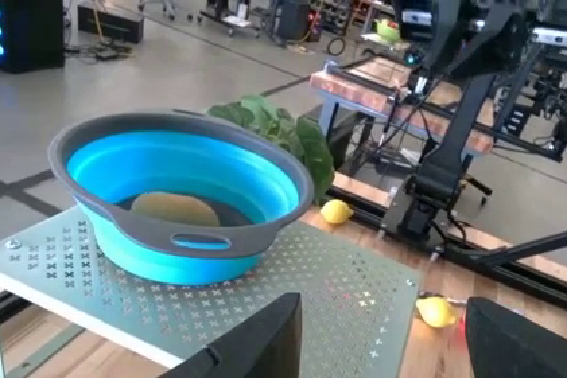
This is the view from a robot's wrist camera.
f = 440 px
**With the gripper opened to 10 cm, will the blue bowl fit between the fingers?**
no

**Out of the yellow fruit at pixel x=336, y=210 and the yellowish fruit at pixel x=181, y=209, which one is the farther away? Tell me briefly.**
The yellow fruit.

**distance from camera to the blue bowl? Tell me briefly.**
42.0 cm from the camera.

